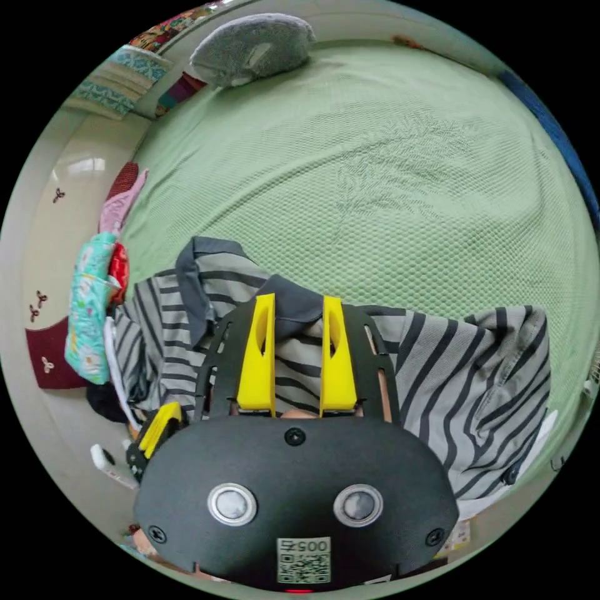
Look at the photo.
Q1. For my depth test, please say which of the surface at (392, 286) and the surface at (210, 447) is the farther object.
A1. The surface at (392, 286)

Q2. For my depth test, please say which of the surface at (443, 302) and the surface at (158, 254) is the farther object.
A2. The surface at (158, 254)

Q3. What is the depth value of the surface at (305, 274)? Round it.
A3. 20 centimetres

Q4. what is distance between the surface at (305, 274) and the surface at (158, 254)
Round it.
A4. 39 centimetres

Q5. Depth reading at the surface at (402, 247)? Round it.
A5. 16 centimetres

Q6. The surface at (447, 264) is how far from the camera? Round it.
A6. 15 centimetres

